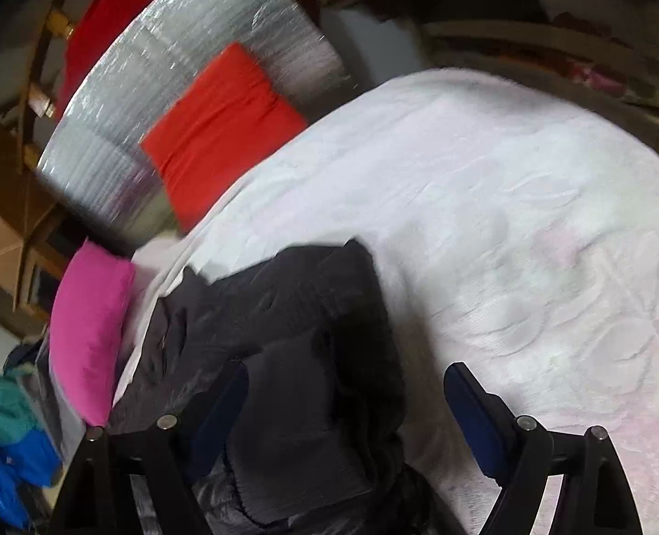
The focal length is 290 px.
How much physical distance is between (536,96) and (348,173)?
0.778 ft

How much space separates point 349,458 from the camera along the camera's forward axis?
98 mm

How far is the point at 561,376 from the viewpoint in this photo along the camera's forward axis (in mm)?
93

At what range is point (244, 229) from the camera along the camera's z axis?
0.36 meters

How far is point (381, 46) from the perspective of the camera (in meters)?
0.63

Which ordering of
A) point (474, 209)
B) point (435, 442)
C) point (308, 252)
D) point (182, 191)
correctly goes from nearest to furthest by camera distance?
point (435, 442) → point (474, 209) → point (308, 252) → point (182, 191)

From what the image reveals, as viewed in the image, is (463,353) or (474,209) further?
(474,209)

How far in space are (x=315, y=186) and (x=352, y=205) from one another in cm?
8.1

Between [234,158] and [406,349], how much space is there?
55.5 cm

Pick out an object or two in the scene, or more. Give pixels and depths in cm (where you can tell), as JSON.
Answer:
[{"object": "bare blanket", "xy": [522, 214], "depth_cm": 15.3}, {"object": "jacket", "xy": [291, 292]}]

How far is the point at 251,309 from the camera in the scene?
225 millimetres

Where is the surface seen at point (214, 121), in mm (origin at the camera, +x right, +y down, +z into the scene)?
(-273, -347, 571)

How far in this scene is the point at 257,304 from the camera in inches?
8.78

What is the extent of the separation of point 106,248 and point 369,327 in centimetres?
115.6

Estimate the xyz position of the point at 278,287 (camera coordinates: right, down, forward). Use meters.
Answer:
(-0.038, 0.015, 0.214)

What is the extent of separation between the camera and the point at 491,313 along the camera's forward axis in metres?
0.14

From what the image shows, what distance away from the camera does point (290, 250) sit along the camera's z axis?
23.1cm

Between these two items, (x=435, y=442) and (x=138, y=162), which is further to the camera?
(x=138, y=162)
